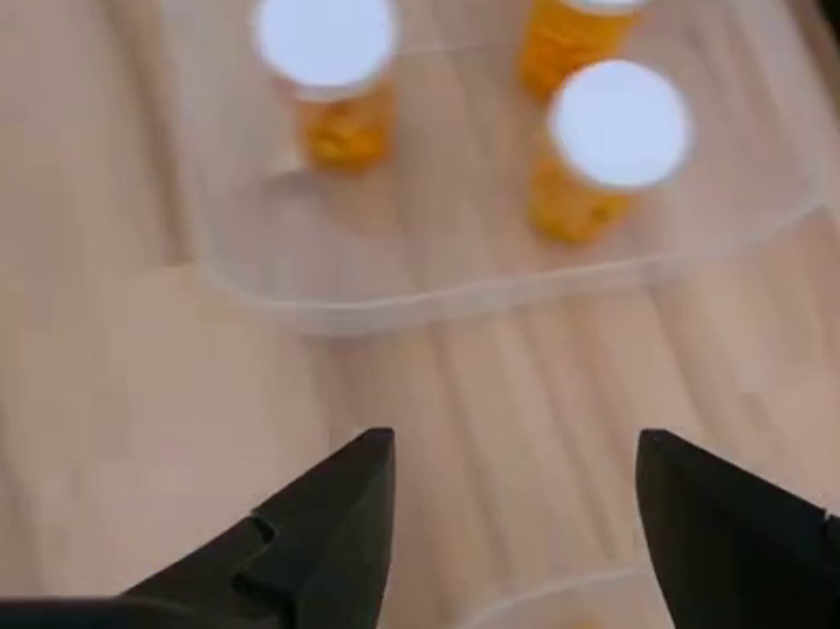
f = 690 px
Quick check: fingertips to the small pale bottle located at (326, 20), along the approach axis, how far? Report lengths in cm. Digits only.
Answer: 14.8
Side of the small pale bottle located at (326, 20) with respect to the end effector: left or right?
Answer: left
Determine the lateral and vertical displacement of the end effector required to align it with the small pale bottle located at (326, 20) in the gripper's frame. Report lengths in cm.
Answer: left 5.5, then up 7.4
